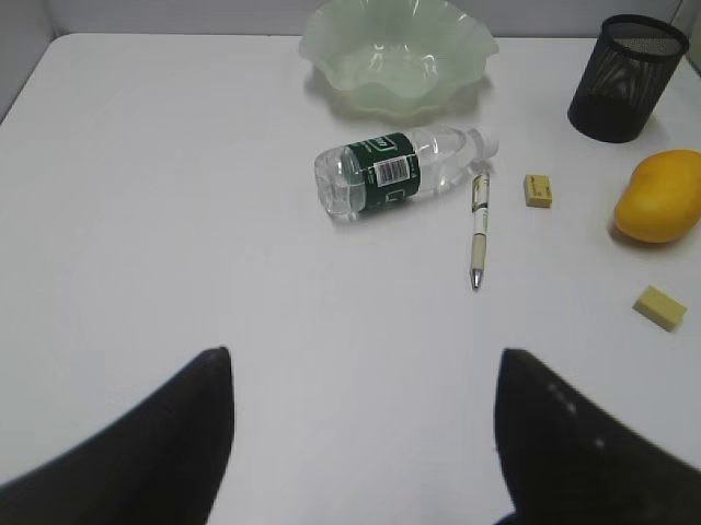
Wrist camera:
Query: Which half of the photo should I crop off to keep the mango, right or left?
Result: Left
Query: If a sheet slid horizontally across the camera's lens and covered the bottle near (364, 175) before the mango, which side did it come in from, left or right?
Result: Left
